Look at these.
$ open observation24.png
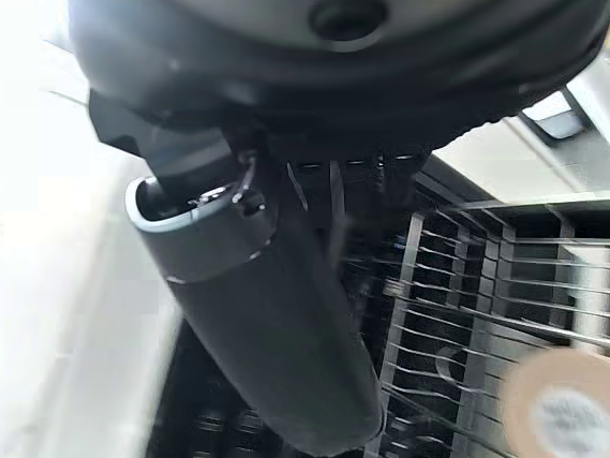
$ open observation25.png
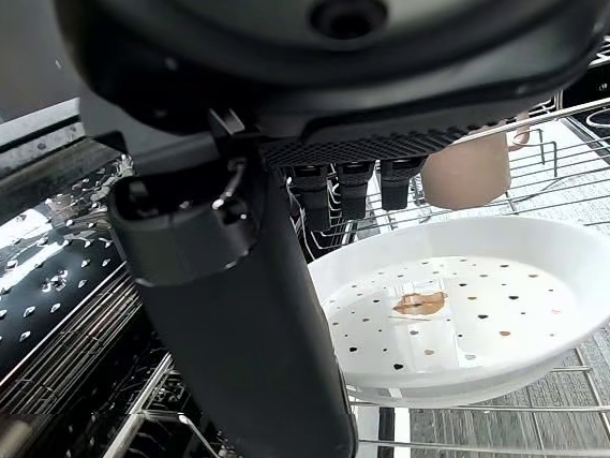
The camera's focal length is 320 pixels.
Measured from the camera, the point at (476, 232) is 24 centimeters away.
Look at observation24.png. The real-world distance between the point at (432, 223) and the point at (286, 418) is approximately 27 centimeters.
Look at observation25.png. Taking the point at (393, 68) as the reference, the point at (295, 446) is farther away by 3 centimeters.
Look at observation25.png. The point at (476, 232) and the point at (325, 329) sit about 20 centimeters from each other.
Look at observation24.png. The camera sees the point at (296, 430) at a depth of 8 centimeters.
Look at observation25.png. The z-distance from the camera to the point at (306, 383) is 7 centimeters.
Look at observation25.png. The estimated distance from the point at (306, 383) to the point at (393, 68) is 7 centimeters.
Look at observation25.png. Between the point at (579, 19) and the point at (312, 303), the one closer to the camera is the point at (579, 19).
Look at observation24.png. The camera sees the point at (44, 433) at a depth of 12 centimeters.
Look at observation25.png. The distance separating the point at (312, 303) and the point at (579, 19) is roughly 7 centimeters.
